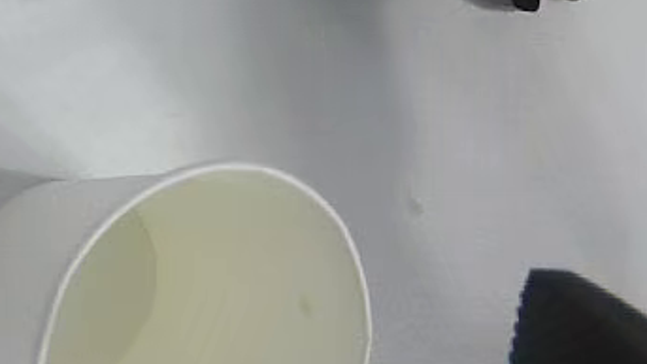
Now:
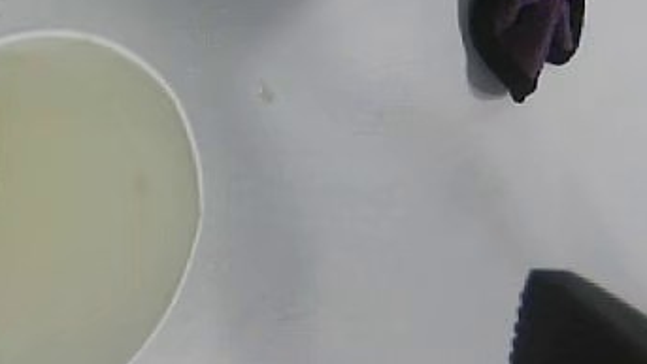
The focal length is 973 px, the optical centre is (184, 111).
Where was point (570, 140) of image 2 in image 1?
out of view
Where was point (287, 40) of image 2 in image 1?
[434, 151]
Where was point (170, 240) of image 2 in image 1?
out of view
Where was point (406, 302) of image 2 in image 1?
out of view
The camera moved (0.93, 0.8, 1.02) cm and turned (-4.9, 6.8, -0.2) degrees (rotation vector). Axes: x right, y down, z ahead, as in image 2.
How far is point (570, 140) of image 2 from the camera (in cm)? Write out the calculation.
Same point in image 1: out of view, so can't triangulate
Estimated depth ≈ 39.1 cm
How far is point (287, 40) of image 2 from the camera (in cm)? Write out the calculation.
Same point in image 1: (434, 151)
Lens distortion: small
With the camera's turn undone = (434, 151) rotated by (4.9, -6.8, 0.2) degrees = (314, 68)
Parallax in y = 68 − 40 = 28 px
Pixels from centre = 68 − 111 = -43 px
Depth = (focal length × move down − pixels from centre × move ahead) ÷ parallax = (973 × 0.8 − (-43) × 1.02) ÷ 28 = (778.4 − (-43.86)) ÷ 28 = 822.26 ÷ 28 = 29.4 cm
